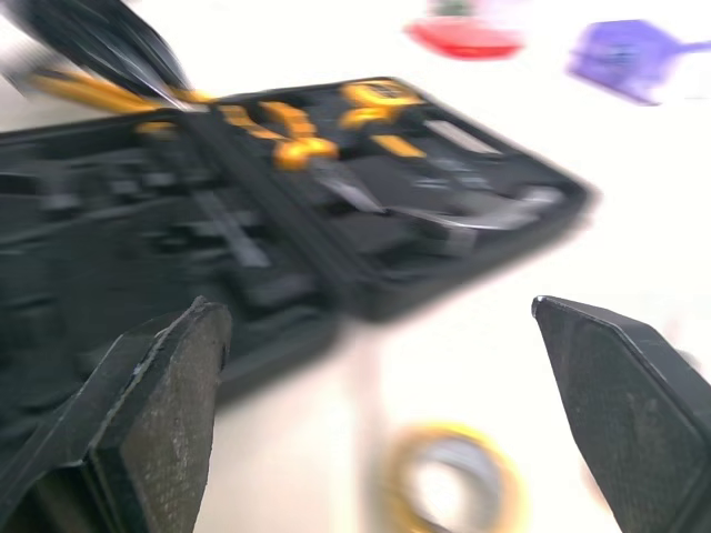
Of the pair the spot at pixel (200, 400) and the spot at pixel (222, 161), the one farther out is the spot at pixel (222, 161).
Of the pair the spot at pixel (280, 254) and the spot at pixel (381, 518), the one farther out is the spot at pixel (280, 254).
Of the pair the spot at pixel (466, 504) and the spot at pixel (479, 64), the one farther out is the spot at pixel (479, 64).
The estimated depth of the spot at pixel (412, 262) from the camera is 21.8 centimetres.
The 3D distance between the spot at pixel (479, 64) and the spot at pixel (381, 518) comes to 55.5 centimetres.
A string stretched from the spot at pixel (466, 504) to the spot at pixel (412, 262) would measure 11.2 centimetres.
